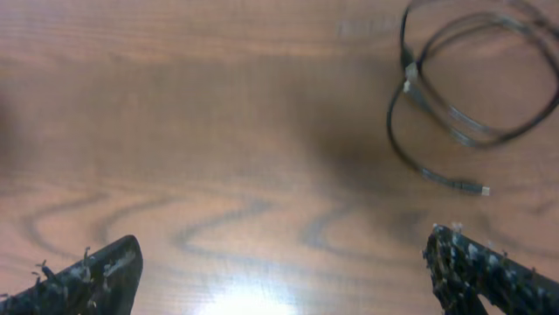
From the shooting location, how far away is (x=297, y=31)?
1.185 feet

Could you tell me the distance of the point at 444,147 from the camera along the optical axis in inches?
11.94

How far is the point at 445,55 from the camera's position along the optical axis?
1.087ft

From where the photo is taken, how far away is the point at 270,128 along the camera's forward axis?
1.083ft

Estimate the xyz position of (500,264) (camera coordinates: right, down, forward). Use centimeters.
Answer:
(5.5, 2.7, 6.9)

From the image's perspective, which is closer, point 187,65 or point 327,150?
point 327,150

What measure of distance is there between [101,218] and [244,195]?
0.549ft

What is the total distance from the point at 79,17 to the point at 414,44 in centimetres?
46.1

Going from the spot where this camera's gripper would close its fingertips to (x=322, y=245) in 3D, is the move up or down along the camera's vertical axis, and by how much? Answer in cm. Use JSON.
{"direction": "down", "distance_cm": 5.6}

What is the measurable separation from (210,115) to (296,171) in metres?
0.124

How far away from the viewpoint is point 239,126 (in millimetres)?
335

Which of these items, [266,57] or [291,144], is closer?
[291,144]

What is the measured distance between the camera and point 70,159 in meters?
0.346

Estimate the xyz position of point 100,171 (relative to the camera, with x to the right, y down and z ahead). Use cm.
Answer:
(-21.2, 1.8, 33.8)

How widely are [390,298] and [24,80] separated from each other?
20.81 inches

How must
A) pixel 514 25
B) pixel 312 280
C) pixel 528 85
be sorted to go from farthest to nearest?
pixel 514 25
pixel 528 85
pixel 312 280

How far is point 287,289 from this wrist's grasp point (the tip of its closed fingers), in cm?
21.2

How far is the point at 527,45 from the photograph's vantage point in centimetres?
32.4

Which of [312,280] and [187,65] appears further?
[187,65]

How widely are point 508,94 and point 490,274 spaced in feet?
1.089

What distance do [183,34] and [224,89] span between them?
105 millimetres

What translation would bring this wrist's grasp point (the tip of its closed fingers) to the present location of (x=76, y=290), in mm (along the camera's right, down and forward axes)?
(-47, -3, -29)

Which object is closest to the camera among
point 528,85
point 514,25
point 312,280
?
point 312,280

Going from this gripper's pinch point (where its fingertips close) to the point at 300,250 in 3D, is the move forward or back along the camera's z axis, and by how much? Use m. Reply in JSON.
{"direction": "forward", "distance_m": 0.196}

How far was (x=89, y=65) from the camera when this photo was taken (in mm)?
381

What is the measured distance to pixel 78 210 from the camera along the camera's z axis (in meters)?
0.328

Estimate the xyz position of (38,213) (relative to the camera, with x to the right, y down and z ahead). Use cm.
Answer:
(-28.2, 6.7, 33.2)
